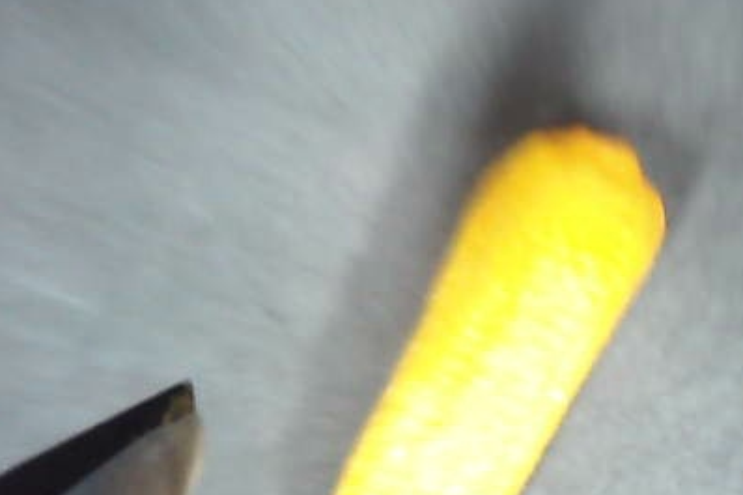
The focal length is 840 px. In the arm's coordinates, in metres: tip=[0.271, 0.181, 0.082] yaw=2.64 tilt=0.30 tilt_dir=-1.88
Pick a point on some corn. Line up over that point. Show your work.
Corn: at (490, 393)
Going straight down, the gripper lands at: (496, 352)
Offset right in the image ≈ -0.001 m
Offset up in the image ≈ -0.009 m
Image right, in the arm's axes = (cos(yaw), sin(yaw)) = (cos(2.64), sin(2.64)) = (-0.877, 0.481)
Image up, in the arm's axes = (-sin(yaw), cos(yaw)) = (-0.481, -0.877)
Move = offset right · image right + offset up · image up = -0.001 · (-0.877, 0.481) + (-0.009) · (-0.481, -0.877) = (0.005, 0.007) m
Goal = tip + move = (0.271, 0.181) + (0.005, 0.007) = (0.276, 0.188) m
Distance to move = √(0.005² + 0.007²) = 0.009 m
Lined up already (within 0.02 m)? 0.009 < 0.02, so yes
